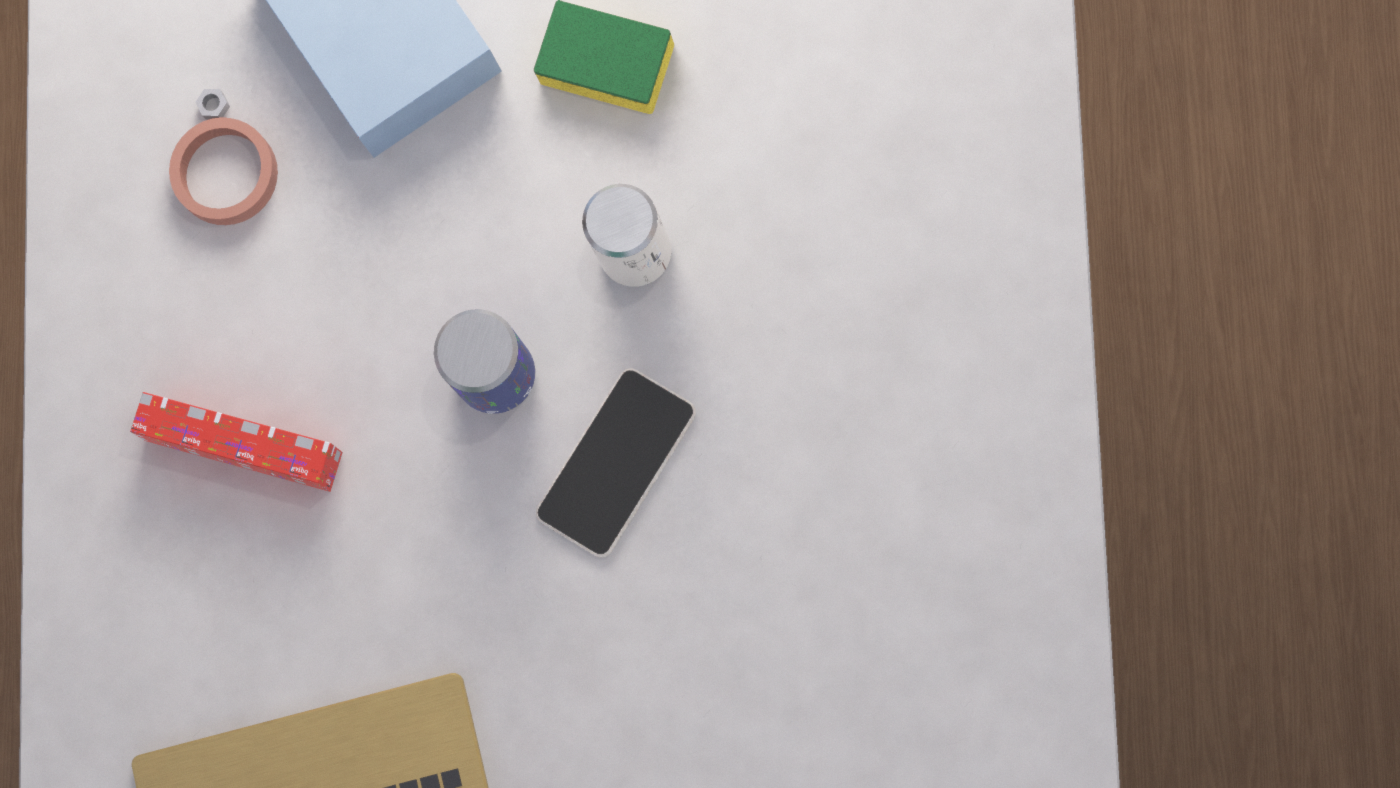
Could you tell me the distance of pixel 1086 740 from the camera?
2583mm

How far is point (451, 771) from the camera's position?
8.588ft

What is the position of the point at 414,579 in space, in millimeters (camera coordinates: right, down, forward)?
(-255, 166, 2666)

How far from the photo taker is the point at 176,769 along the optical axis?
264.2 centimetres

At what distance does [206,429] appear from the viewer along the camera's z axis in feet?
8.72

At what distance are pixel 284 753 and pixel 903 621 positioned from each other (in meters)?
0.56

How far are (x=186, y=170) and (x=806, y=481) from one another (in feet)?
2.11

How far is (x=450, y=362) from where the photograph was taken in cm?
258.6

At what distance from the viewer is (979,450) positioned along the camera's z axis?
2639 mm

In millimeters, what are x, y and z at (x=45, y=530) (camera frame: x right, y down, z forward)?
(-593, 124, 2707)

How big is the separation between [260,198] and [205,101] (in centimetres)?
11.6

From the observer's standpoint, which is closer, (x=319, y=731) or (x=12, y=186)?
(x=319, y=731)

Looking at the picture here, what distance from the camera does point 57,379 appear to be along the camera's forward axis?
2.73 m

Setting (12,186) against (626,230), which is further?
(12,186)

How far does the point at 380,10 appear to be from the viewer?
2697 mm

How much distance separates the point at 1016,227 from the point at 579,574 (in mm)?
498
